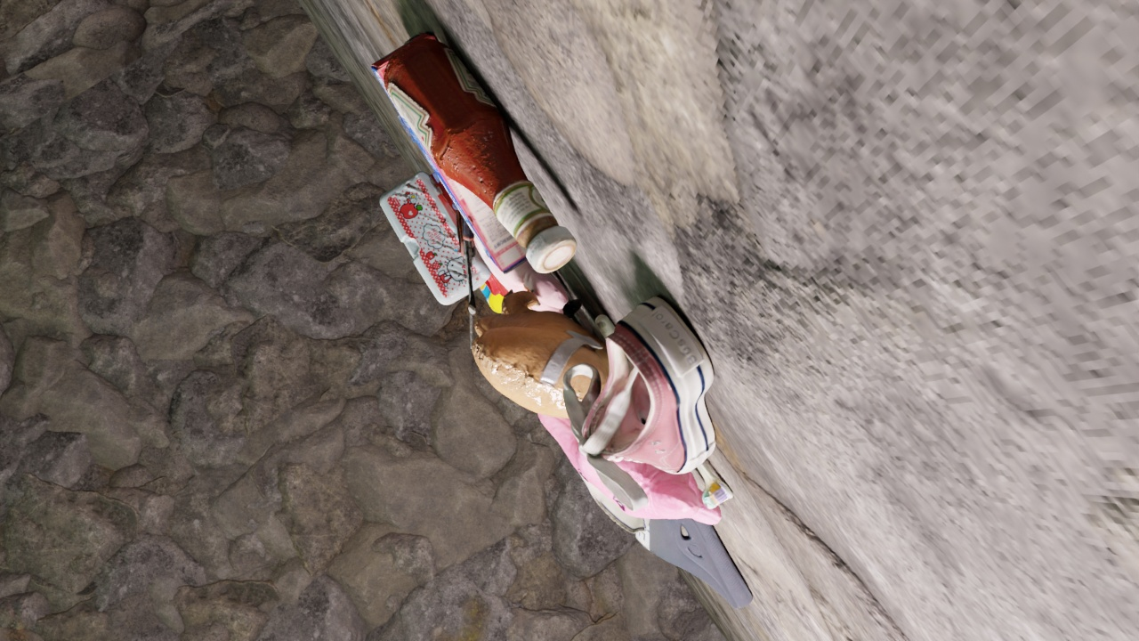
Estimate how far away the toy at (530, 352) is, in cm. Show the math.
Edge pixels: (474, 323), (568, 417)
True size parallel to the image plane ≈ 12.4 cm
Size in the image = sqrt((568 - 474)^2 + (417 - 323)^2) = 133 px
Focal length ≈ 820 px
Depth = focal length * true size / size in the image = 820 * 12.4 / 133 = 76.5 cm
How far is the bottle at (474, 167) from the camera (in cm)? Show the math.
Edge pixels: (406, 41), (555, 271)
True size parallel to the image plane ≈ 19.6 cm
Size in the image = sqrt((555 - 406)^2 + (271 - 41)^2) = 274 px
Depth = focal length * true size / size in the image = 820 * 19.6 / 274 = 58.7 cm
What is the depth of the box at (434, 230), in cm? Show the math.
Edge pixels: (401, 183), (466, 295)
True size parallel to the image plane ≈ 17.9 cm
Size in the image = sqrt((466 - 401)^2 + (295 - 183)^2) = 129 px
Depth = focal length * true size / size in the image = 820 * 17.9 / 129 = 113.8 cm
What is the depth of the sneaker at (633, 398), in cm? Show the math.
Edge pixels: (660, 297), (661, 471)
True size parallel to the image plane ≈ 11.8 cm
Size in the image = sqrt((661 - 660)^2 + (471 - 297)^2) = 174 px
Depth = focal length * true size / size in the image = 820 * 11.8 / 174 = 55.6 cm
